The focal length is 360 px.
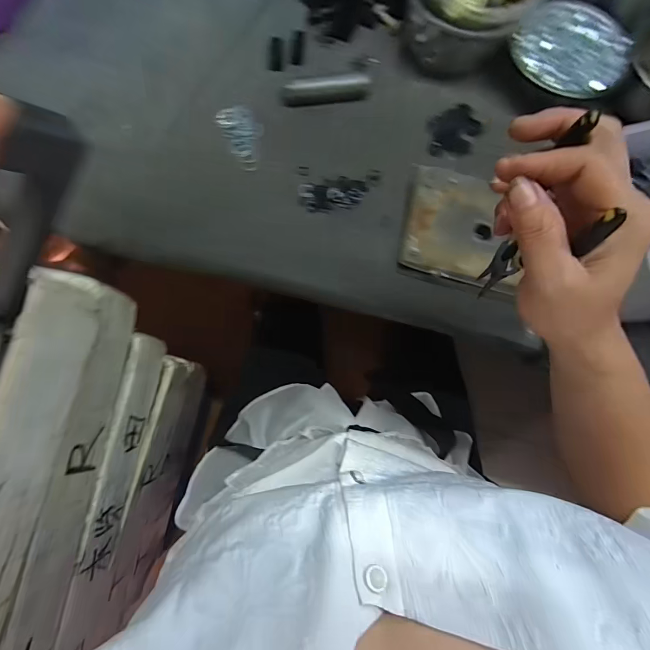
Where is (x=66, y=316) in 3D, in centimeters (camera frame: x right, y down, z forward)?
(-22.2, -0.8, 29.6)

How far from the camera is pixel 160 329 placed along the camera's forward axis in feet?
2.237

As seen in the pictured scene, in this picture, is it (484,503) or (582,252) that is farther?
(484,503)

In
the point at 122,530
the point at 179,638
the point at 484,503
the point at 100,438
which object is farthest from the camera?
the point at 122,530

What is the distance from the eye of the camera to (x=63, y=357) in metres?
0.303

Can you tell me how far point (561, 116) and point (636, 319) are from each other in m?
0.277

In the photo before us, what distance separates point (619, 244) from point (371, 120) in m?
0.331

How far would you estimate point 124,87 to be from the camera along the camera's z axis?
400mm

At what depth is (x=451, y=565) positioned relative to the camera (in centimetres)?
20.1

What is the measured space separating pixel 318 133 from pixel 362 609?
1.491 ft

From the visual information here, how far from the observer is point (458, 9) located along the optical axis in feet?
1.207

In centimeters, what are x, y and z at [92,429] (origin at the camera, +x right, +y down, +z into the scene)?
(-26.2, 11.7, 38.9)

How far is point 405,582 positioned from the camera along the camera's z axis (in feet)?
0.654

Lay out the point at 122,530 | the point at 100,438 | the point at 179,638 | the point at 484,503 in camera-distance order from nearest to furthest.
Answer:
the point at 179,638, the point at 484,503, the point at 100,438, the point at 122,530

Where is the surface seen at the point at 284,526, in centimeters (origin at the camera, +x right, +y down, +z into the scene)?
(-2.5, 12.1, 21.5)

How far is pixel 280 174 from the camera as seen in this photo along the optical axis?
1.446 ft

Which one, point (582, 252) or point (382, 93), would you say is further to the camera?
point (382, 93)

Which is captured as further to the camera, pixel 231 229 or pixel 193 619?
pixel 231 229

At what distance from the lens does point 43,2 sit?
1.316 ft

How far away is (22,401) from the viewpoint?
0.884 feet

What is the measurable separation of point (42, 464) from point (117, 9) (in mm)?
512

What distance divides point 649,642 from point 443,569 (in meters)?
0.087
